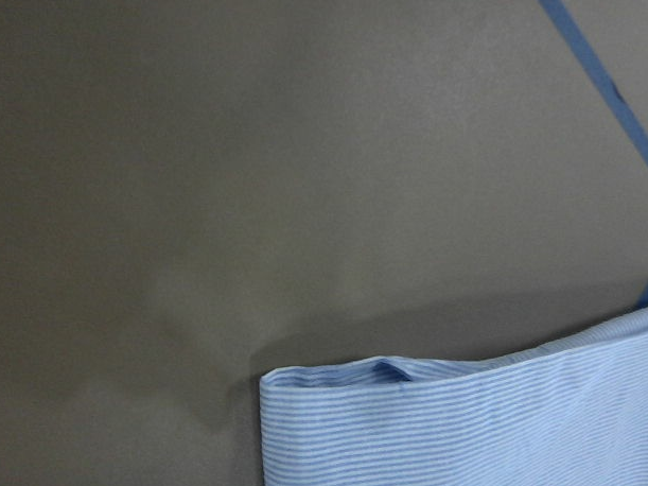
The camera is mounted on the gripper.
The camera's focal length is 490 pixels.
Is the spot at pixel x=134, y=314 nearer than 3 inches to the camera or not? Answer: no
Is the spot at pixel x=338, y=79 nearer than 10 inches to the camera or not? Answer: yes
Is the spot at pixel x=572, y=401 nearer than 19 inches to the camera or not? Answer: yes
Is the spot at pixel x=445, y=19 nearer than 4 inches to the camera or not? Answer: no
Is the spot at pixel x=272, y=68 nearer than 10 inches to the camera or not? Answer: yes
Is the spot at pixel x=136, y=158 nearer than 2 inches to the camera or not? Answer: no
